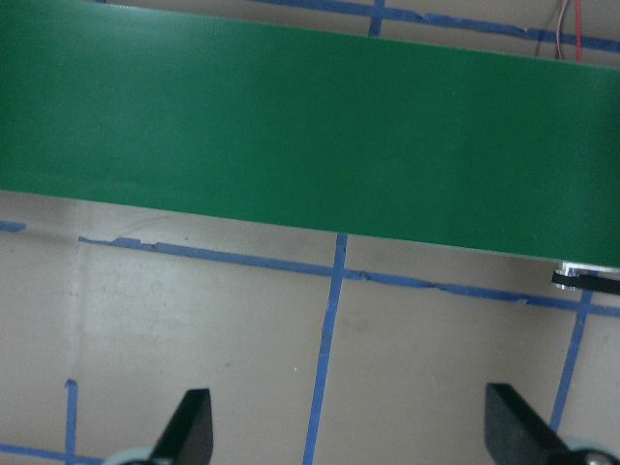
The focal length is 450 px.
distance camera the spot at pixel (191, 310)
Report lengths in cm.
Approximately 43.6 centimetres
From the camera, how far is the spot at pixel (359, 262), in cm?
Approximately 42.4 centimetres
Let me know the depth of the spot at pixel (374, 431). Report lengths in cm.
Approximately 45.2 centimetres
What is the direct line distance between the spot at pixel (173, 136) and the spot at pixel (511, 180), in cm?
Approximately 25.9 centimetres
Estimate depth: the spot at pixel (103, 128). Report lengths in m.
Approximately 0.343 metres
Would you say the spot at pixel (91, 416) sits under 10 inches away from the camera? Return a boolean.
False
